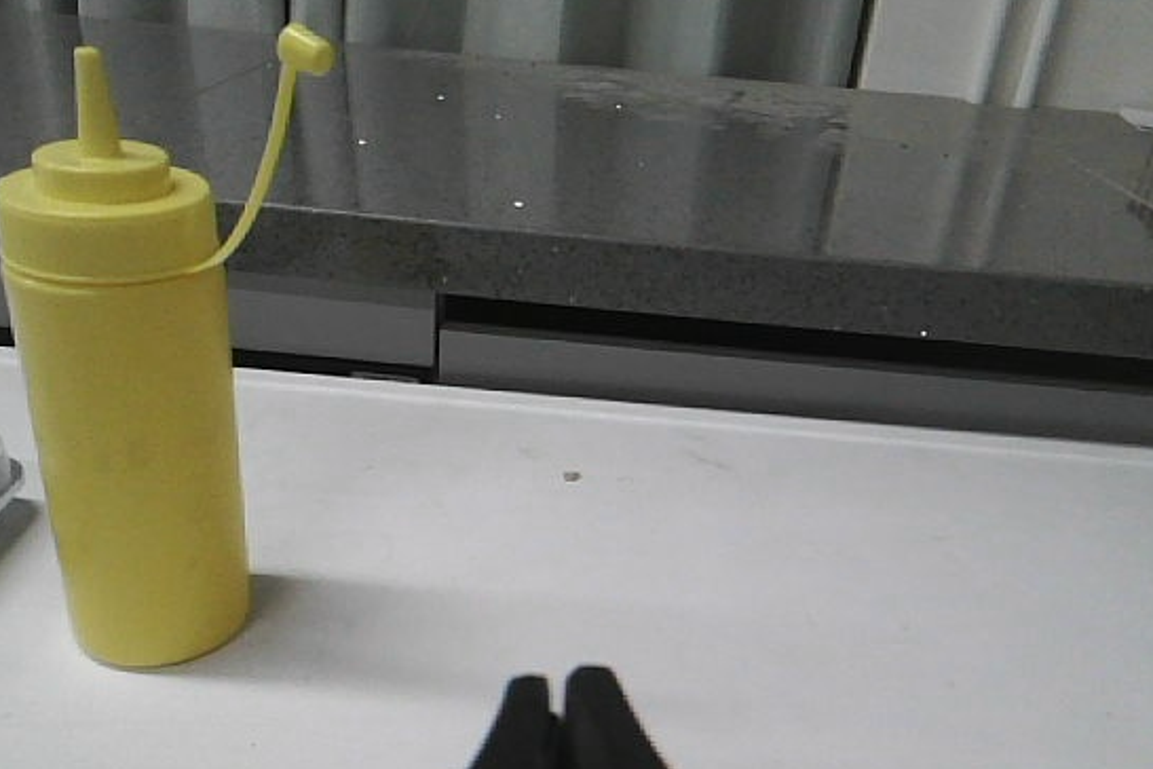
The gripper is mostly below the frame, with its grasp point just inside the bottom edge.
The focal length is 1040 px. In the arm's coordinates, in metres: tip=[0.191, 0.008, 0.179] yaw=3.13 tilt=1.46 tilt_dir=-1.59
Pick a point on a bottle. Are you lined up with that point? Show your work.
Bottle: at (112, 258)
Going straight down, the gripper lands: below the image
Error right in the image ~ -0.129 m
Error up in the image ~ 0.202 m
Image right, in the arm's axes = (cos(yaw), sin(yaw)) = (cos(3.13), sin(3.13)) = (-1.000, 0.012)
Image up, in the arm's axes = (-sin(yaw), cos(yaw)) = (-0.012, -1.000)
Move = error right * image right + error up * image up = -0.129 * (-1.000, 0.012) + 0.202 * (-0.012, -1.000) = (0.127, -0.204) m
Target = tip + move = (0.191, 0.008) + (0.127, -0.204) = (0.318, -0.196) m
Length of the move = sqrt(0.127**2 + (-0.204)**2) = 0.240 m
Lined up (within 0.02 m)? 0.240 >= 0.02, so no
